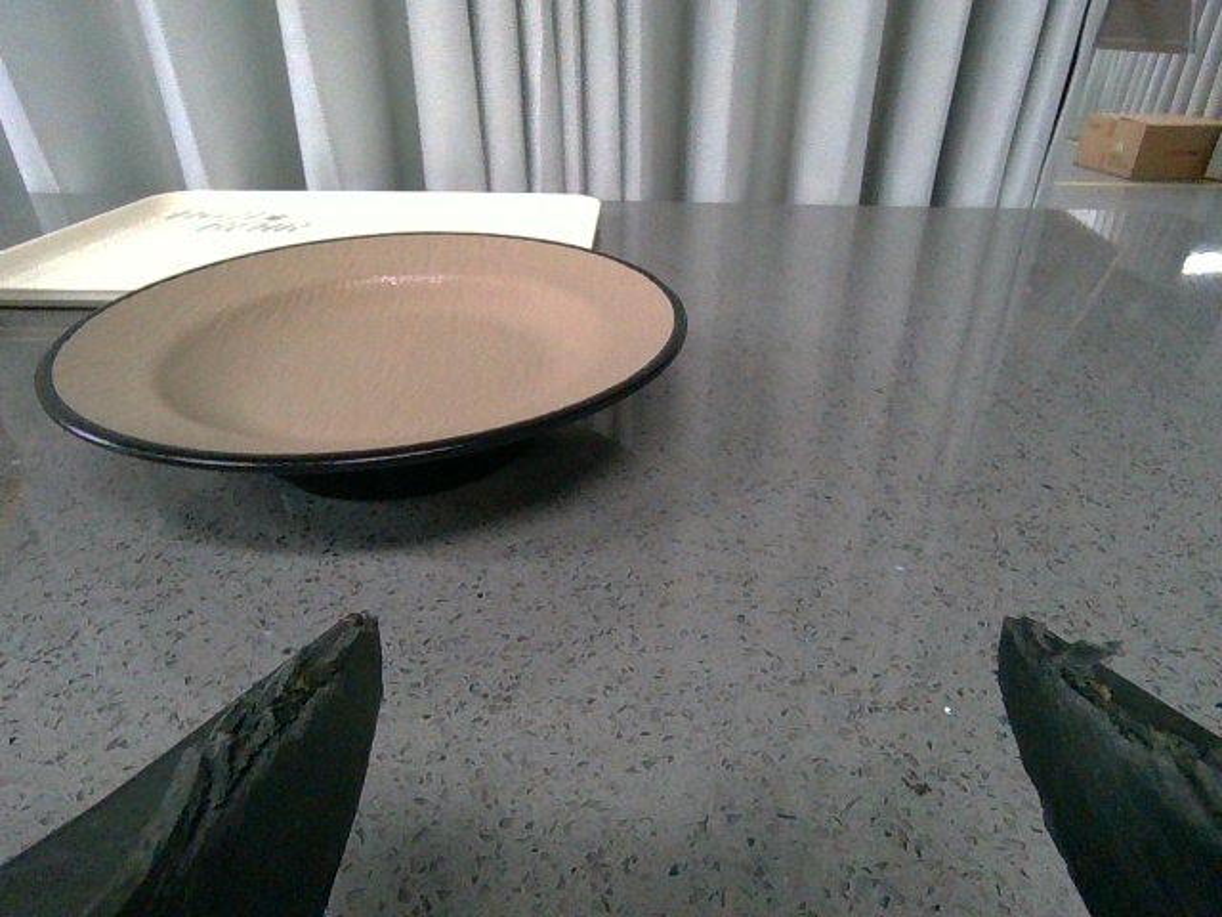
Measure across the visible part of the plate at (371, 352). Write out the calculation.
Real size ≈ 21.3 cm
Edges: (38, 393), (682, 313)
Size in the image = √((682 - 38)² + (393 - 313)²) = 649 px
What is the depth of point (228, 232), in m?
0.58
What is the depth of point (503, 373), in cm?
30.7
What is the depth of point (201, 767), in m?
0.07
